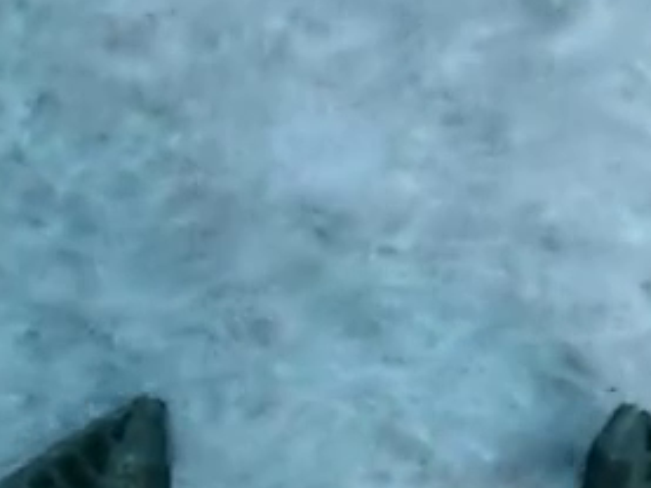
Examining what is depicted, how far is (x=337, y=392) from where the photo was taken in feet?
0.387

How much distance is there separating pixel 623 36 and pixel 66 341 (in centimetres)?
7.0

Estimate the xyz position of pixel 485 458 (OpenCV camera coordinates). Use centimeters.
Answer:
(1.8, 2.4, 12.1)

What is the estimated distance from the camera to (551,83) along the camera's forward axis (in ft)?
0.390

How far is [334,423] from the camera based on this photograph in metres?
0.118

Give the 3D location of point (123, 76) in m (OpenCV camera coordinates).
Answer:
(-0.021, -0.018, 0.111)

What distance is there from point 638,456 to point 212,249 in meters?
0.048

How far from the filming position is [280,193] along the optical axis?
0.115 metres

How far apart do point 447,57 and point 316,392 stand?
40 millimetres

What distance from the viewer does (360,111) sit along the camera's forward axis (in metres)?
0.116

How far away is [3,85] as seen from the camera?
0.359 ft

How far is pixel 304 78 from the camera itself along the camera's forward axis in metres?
0.114

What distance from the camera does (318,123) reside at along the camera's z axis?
0.377 feet

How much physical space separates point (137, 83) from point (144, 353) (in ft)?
0.096

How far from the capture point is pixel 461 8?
0.382ft

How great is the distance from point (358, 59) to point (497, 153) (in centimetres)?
1.9

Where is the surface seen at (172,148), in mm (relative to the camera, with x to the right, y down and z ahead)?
(-16, -10, 113)

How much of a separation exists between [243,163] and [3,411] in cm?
3.7
